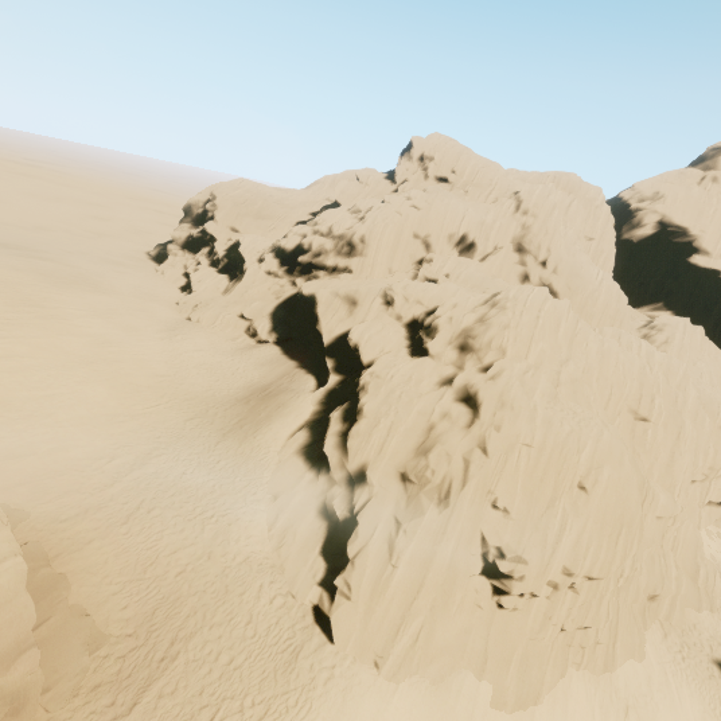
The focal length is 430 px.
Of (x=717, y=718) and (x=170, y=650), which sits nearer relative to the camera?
(x=170, y=650)

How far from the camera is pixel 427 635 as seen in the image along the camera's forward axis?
17819 millimetres

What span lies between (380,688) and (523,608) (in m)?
7.15

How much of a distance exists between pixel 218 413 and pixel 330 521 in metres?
12.4

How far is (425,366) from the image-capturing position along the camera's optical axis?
27.9 metres

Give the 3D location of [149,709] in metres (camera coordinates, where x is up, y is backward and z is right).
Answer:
(-11.34, -14.38, -6.89)

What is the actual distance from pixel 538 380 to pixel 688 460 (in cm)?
1540

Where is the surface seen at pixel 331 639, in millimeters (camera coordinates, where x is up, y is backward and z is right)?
(-10762, -17128, -1147)

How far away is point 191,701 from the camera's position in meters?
14.8

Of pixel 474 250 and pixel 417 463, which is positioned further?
pixel 474 250

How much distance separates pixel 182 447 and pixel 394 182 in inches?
1702

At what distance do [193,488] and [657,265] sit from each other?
60463mm

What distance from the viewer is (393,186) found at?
178ft

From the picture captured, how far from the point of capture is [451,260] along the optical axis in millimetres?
42452

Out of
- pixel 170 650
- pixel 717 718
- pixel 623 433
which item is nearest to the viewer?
pixel 170 650

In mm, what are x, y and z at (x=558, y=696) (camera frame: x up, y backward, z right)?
(-14291, -19238, 8451)

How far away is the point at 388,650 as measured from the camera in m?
16.9

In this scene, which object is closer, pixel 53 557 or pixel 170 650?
pixel 170 650

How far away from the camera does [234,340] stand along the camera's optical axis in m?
43.1

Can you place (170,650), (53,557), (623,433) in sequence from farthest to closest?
1. (623,433)
2. (53,557)
3. (170,650)

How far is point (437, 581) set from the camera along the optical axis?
1878 centimetres

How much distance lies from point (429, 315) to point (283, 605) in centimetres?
2182

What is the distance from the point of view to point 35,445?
2111cm
